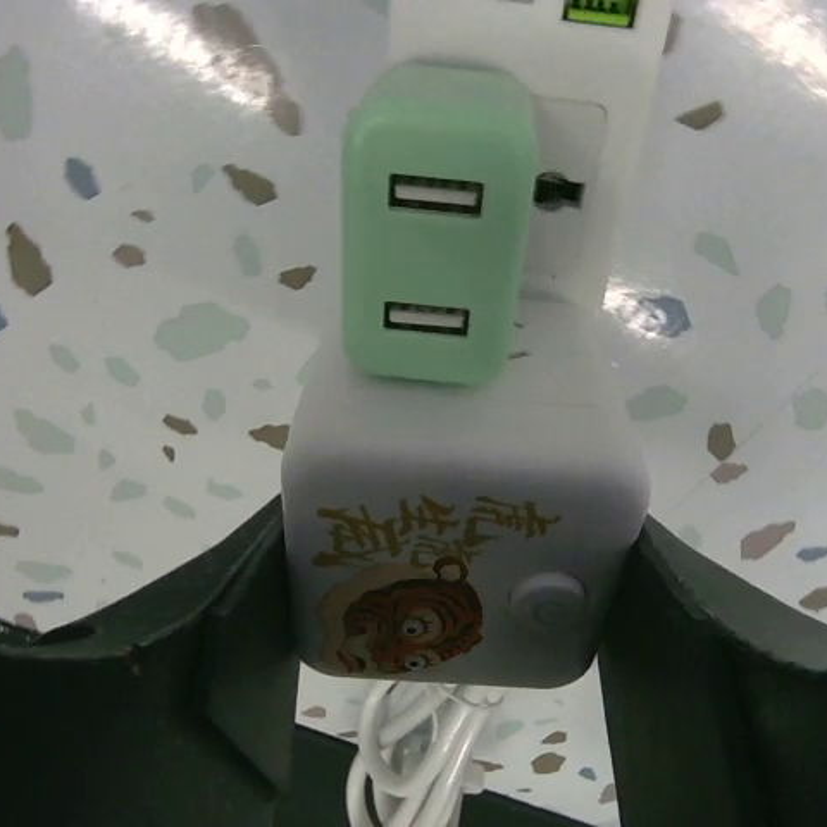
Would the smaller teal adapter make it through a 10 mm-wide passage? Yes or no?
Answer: no
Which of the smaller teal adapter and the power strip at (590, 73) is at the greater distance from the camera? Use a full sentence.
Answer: Measured from the camera, the farther of the smaller teal adapter and the power strip at (590, 73) is the power strip.
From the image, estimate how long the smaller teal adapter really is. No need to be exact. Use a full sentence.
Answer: At full length, the smaller teal adapter measures close to 48 mm.
